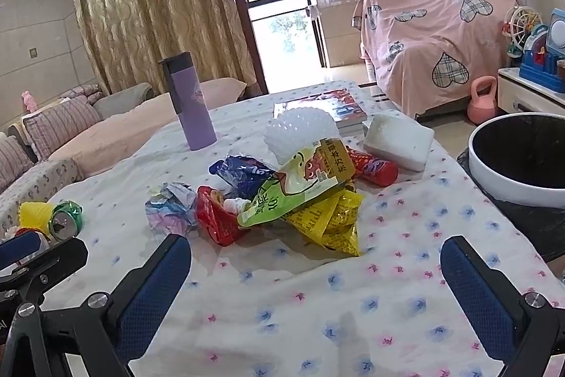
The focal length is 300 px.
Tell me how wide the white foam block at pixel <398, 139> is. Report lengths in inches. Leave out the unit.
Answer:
3.1
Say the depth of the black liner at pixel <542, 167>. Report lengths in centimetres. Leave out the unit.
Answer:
35.2
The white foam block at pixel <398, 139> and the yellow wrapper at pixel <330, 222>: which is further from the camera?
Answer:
white foam block
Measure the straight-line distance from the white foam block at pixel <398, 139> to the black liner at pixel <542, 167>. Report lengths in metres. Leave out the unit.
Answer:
0.246
